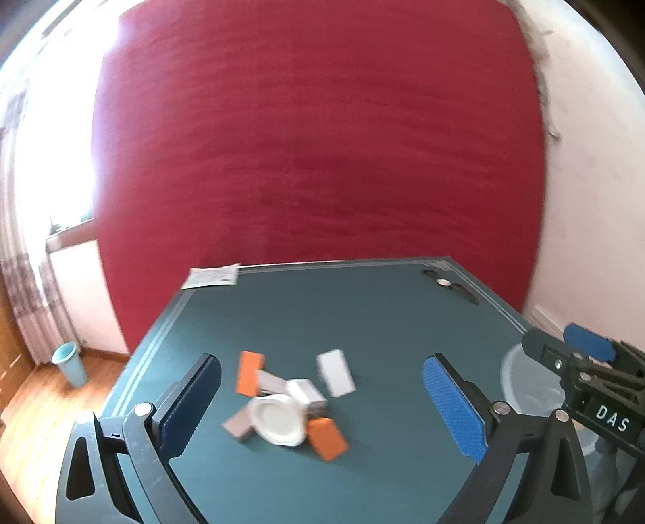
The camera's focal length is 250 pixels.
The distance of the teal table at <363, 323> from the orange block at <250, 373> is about 22.1 cm.
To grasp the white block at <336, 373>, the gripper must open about 3.8 cm.
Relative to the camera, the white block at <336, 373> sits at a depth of 30.5 cm.
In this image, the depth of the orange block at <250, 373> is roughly 29.9 cm.
